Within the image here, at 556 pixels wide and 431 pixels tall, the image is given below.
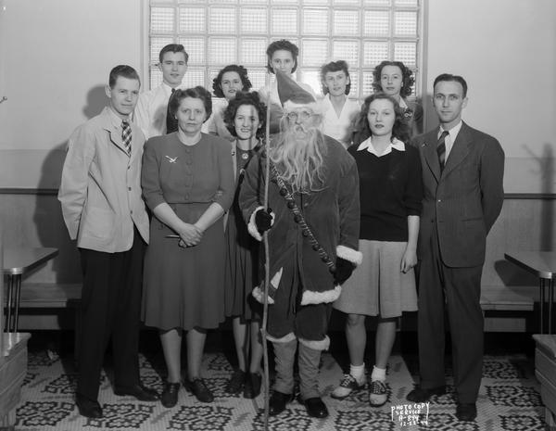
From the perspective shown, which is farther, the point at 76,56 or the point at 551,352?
the point at 76,56

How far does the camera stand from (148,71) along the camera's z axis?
17.7 ft

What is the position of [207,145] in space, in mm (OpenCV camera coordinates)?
(-375, -368, 3676)

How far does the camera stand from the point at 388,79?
181 inches

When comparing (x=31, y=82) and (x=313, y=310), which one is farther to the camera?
(x=31, y=82)

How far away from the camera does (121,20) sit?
17.4ft

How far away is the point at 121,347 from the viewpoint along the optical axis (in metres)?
3.80

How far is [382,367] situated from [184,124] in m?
1.70

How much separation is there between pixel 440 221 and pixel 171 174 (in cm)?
144

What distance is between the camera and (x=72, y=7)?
524cm

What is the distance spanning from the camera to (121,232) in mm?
3535

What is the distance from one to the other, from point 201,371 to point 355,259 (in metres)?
1.45

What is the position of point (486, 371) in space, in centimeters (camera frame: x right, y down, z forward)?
(134, 100, 447)

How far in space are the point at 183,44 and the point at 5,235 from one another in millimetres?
2030

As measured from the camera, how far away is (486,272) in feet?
17.3

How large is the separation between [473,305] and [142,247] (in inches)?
70.4

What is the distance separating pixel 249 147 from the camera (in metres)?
3.87

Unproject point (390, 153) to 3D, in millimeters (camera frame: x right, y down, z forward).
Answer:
(601, -331, 3707)

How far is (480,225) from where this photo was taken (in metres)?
3.69

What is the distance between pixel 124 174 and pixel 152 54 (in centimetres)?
217

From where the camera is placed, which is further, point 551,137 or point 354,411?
point 551,137

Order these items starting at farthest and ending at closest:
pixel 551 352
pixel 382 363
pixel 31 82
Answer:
pixel 31 82, pixel 382 363, pixel 551 352

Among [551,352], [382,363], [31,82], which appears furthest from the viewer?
[31,82]
